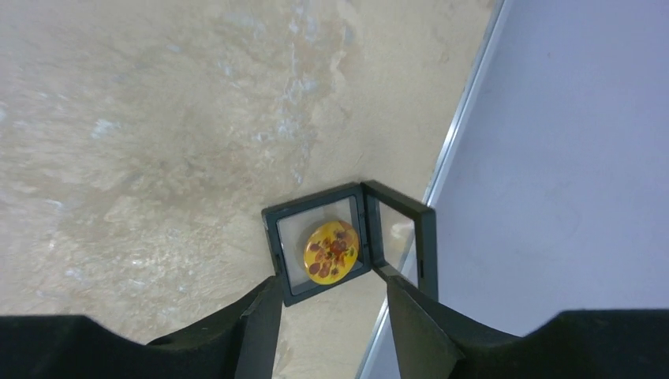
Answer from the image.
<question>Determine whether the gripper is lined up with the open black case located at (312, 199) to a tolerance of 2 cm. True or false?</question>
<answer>false</answer>
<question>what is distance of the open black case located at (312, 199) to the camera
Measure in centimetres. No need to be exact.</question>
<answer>I'd say 22 cm.</answer>
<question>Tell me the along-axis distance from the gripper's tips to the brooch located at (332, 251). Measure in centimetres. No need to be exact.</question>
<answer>The brooch located at (332, 251) is 6 cm ahead.</answer>
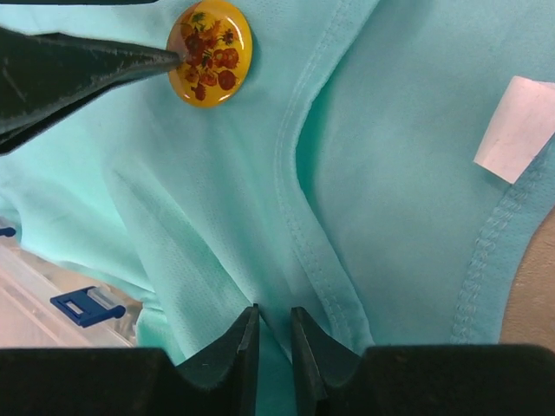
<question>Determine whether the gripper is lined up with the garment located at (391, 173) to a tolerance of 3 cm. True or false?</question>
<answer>false</answer>
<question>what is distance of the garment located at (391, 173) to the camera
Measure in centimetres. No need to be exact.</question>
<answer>I'd say 13 cm.</answer>
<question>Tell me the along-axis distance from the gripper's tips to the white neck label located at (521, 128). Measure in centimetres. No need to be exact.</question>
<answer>The white neck label located at (521, 128) is 1 cm ahead.</answer>
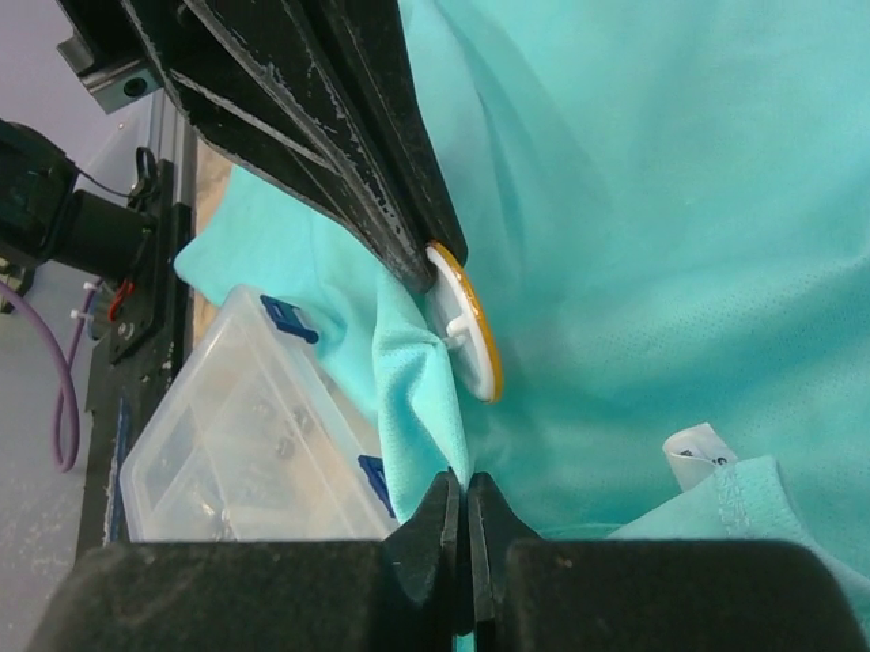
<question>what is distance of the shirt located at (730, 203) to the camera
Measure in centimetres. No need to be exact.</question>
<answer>I'd say 19 cm.</answer>
